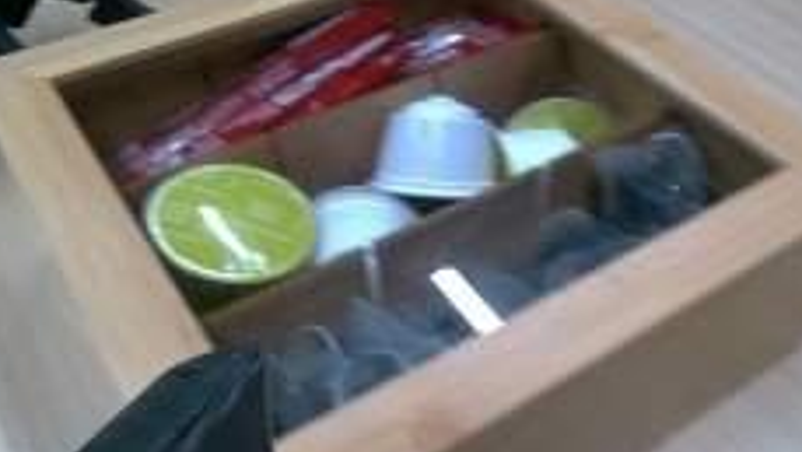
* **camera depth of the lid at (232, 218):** 24.8 cm
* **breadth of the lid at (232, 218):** 5.2 cm
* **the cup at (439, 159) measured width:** 4.0 cm
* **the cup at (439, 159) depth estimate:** 27.3 cm
